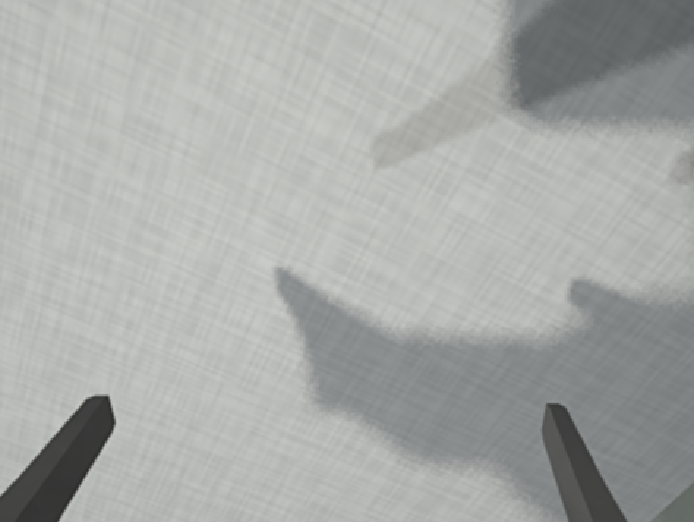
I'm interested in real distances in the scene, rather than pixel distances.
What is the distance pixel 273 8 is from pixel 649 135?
4.04 inches

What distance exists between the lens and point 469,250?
0.538 feet

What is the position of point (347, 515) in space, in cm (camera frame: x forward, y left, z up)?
(22.3, -0.1, -10.0)

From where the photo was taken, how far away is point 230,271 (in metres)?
0.178

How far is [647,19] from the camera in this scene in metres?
0.130

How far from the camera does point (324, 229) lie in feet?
0.548

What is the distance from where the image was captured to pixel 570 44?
13.5 cm

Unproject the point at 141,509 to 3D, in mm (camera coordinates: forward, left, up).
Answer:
(235, 82, -100)

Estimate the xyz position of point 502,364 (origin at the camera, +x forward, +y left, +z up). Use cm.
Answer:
(18.1, -5.2, -3.4)

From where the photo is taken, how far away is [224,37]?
14.6 centimetres

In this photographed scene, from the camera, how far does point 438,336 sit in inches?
7.06

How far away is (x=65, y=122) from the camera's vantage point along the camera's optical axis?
6.39 inches

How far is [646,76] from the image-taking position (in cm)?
13.6
